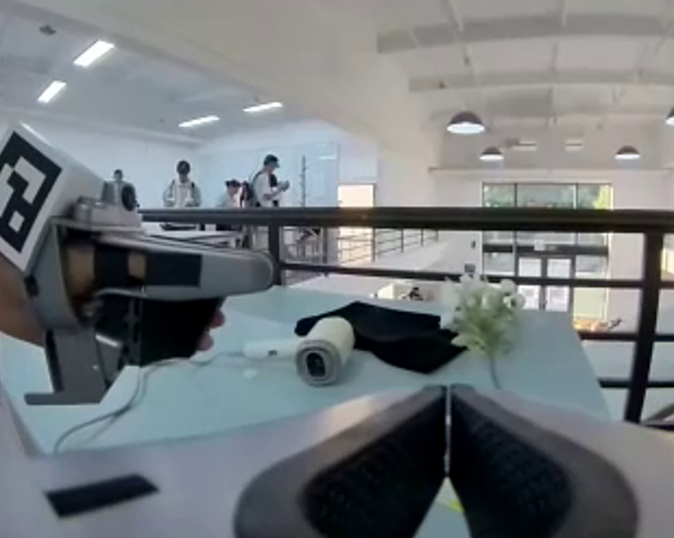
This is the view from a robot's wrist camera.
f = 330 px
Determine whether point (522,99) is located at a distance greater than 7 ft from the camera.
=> Yes
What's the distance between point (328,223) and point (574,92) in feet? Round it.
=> 19 ft
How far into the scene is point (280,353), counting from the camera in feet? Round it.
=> 2 ft
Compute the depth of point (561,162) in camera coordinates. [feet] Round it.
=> 17 ft
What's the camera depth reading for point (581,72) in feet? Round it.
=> 12 ft
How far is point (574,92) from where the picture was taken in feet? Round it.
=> 14 ft
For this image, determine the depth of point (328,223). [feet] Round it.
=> 4 ft
